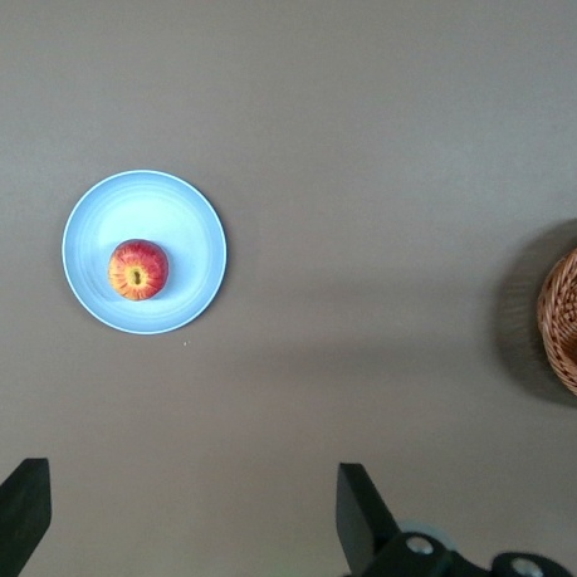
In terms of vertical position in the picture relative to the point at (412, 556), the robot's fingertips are further up.
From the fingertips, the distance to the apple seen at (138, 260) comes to 41.5 cm.
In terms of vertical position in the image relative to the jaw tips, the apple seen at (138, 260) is further up.
